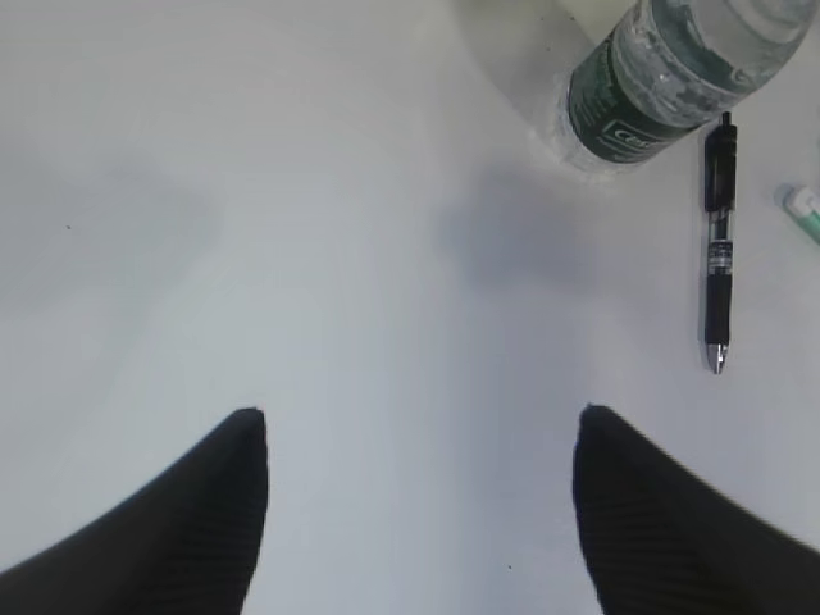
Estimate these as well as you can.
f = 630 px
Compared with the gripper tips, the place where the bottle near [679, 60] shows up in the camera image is higher.
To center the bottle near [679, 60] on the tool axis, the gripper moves 9.9 cm right and 6.6 cm up.
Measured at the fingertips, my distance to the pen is 31.1 cm.
